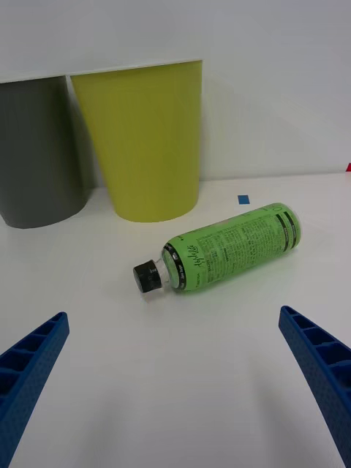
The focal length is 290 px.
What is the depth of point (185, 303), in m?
0.318
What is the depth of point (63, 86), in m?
0.440
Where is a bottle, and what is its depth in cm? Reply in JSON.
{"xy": [201, 257], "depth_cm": 30.2}
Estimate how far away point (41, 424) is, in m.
0.221
